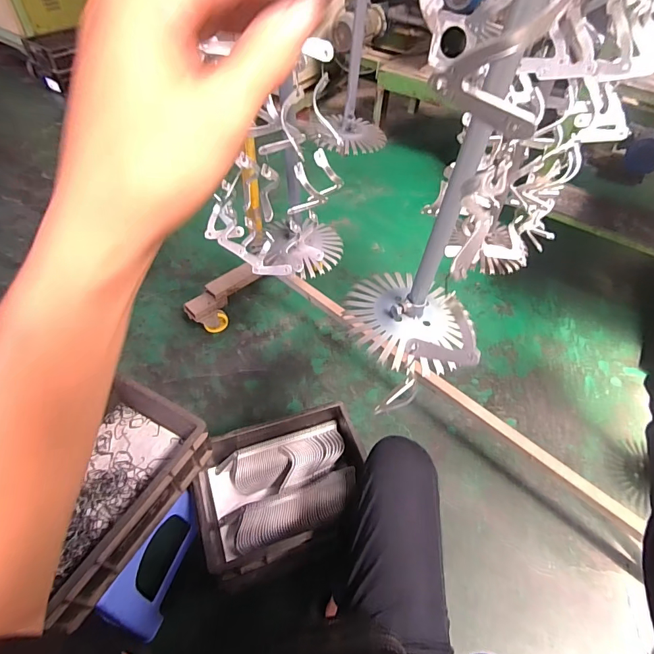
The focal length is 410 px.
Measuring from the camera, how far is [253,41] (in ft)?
0.48

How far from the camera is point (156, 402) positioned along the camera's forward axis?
729 mm

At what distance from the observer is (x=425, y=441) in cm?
110.3

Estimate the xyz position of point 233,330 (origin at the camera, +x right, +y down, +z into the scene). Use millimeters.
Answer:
(-302, 14, 1316)

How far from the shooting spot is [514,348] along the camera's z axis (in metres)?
1.33

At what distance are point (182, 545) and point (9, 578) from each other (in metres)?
0.76

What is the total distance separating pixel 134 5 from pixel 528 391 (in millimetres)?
1330

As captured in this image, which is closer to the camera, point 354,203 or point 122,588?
point 122,588

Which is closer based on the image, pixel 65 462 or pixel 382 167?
pixel 65 462

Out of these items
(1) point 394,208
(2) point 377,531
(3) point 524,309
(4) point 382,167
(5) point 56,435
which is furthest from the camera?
(4) point 382,167

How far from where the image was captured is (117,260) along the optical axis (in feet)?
0.47

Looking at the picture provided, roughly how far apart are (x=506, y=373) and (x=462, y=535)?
543 mm

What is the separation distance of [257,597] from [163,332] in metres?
0.81

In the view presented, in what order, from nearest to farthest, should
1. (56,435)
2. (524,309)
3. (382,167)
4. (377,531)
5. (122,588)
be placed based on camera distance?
(56,435) < (377,531) < (122,588) < (524,309) < (382,167)

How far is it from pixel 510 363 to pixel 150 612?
1.15 metres

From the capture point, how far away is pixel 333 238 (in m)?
0.95

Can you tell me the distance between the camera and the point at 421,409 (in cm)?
118.2

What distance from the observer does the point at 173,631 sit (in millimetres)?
810

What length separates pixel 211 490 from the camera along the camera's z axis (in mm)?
866

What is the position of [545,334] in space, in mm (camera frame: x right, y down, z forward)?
(751, 26, 1389)

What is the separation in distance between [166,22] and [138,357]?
123.3cm

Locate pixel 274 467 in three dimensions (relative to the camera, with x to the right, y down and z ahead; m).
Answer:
(-0.112, 0.304, 0.869)

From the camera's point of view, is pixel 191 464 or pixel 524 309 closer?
pixel 191 464
